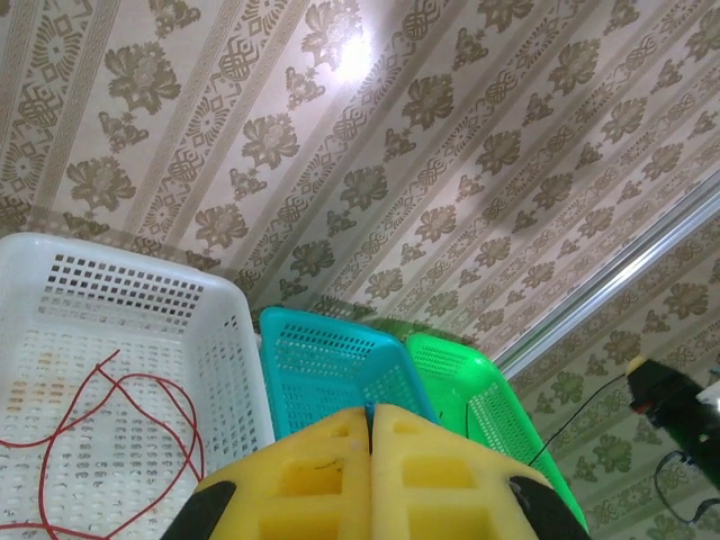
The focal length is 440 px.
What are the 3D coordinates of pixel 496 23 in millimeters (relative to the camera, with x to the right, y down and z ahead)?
(148, -276, 483)

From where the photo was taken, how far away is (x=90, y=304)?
50.9 cm

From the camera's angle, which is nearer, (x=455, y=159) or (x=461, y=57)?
(x=461, y=57)

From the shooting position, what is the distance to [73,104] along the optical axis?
1.401 feet

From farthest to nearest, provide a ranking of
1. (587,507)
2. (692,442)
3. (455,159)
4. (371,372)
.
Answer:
1. (587,507)
2. (371,372)
3. (455,159)
4. (692,442)

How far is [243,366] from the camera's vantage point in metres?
0.51

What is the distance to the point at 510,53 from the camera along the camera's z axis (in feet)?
1.68

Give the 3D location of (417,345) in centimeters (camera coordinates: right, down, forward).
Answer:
(9.7, 13.6, 79.1)

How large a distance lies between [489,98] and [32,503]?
63.3 cm

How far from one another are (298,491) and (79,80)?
1.582 feet

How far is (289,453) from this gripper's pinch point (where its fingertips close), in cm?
2.6

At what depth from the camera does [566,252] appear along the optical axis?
80.2 cm

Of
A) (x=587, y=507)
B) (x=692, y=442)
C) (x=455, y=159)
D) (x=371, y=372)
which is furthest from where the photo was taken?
(x=587, y=507)

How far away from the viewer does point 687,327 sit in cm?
75.0

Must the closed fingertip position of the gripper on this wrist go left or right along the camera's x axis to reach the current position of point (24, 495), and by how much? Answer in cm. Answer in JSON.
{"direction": "left", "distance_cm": 29.5}

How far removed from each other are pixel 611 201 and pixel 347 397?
55.2 centimetres

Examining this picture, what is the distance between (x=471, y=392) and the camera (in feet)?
2.94

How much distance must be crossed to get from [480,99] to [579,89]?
0.470 feet

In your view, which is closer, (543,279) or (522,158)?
(522,158)

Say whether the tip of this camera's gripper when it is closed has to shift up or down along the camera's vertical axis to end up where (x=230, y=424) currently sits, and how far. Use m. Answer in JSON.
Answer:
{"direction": "down", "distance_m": 0.135}

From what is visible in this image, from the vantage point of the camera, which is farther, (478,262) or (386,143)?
(478,262)

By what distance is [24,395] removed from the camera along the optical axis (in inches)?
16.91

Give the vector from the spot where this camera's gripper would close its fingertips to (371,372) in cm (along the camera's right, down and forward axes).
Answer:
(1.1, 13.4, 62.8)

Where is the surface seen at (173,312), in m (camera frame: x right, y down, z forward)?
(-0.245, 0.054, 0.563)

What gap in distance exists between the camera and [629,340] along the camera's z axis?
817 millimetres

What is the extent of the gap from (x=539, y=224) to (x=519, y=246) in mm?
51

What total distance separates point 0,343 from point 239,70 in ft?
1.20
